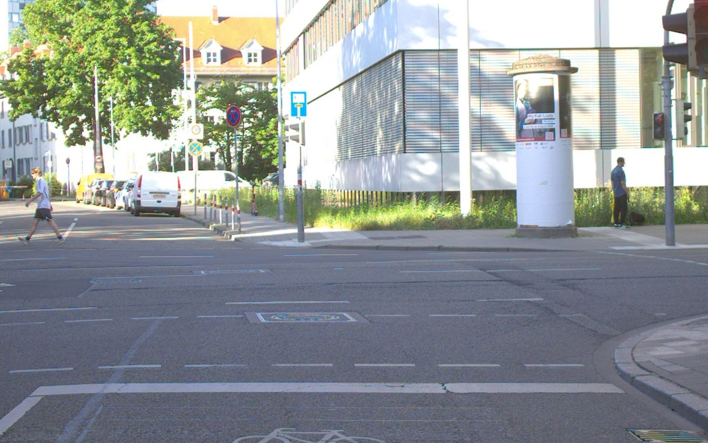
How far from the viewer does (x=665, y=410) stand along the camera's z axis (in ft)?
35.5

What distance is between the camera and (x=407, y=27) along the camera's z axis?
157 feet

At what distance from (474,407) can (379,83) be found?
149ft

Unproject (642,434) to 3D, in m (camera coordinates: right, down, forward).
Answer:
(1.81, 1.33, 9.78)

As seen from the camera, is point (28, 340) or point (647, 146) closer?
point (28, 340)

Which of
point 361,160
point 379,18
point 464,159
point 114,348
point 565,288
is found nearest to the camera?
point 114,348

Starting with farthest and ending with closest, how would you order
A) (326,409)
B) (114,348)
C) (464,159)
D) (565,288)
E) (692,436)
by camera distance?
(464,159) > (565,288) > (114,348) > (326,409) > (692,436)

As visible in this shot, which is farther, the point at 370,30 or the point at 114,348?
the point at 370,30

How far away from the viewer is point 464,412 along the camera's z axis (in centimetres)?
1053

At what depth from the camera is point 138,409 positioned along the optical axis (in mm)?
10377

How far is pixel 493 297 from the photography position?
1939 cm

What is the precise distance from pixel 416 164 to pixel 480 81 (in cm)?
463

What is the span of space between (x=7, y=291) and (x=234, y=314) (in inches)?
217

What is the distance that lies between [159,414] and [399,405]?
164 centimetres

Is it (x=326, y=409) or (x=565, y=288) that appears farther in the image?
(x=565, y=288)

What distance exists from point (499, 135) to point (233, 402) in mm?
37060

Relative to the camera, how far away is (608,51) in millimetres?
47588

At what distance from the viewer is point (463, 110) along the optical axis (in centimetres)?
4718

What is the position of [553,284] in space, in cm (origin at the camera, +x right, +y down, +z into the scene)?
(275, 86, 2145)

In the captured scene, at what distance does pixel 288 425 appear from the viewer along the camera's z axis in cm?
990

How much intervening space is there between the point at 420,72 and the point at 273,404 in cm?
3675

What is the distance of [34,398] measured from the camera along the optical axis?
438 inches

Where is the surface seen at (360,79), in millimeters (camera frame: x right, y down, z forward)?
(254, -5581, 61549)
